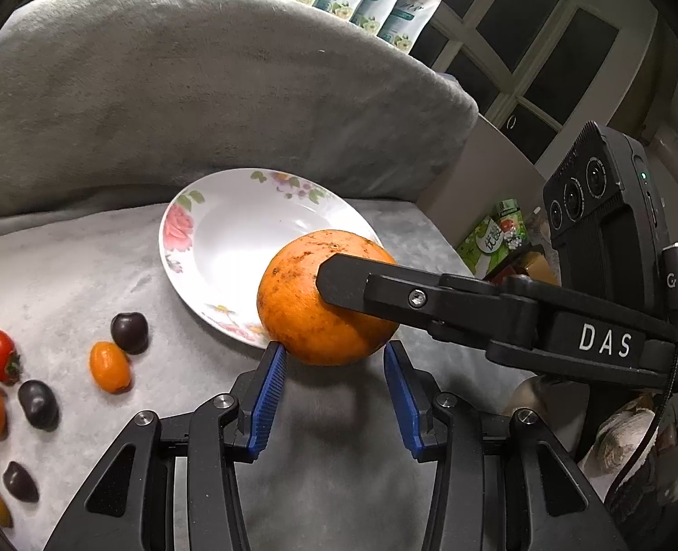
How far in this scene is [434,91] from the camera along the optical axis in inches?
10.11

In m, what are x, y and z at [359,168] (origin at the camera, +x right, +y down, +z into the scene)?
(0.025, -0.124, 0.306)

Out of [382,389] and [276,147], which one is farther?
[276,147]

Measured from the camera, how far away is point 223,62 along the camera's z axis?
140mm

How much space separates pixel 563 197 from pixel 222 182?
0.829 feet

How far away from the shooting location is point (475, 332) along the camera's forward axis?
62mm

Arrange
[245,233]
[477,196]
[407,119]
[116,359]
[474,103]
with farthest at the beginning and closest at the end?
[477,196], [474,103], [407,119], [245,233], [116,359]

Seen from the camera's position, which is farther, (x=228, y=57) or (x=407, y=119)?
(x=407, y=119)

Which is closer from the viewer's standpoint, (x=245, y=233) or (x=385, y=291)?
(x=385, y=291)

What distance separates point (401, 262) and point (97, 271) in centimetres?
28.5

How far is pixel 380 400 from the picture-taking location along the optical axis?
178mm

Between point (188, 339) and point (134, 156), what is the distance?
14.5 centimetres

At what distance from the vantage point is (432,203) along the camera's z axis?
490 mm

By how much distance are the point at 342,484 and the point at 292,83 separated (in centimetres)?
28.7

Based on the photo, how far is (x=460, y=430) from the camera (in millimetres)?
62

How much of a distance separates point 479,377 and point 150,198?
0.344 metres

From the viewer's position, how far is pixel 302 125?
0.744 feet

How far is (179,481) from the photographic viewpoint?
0.096m

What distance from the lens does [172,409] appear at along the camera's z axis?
0.394 ft

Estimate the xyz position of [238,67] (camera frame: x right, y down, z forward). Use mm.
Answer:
(-72, -151, 149)

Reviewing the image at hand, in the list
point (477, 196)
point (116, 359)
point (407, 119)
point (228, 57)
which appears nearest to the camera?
point (116, 359)

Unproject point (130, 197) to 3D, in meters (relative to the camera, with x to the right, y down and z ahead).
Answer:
(-0.179, -0.068, 0.183)

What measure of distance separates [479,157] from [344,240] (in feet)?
1.450
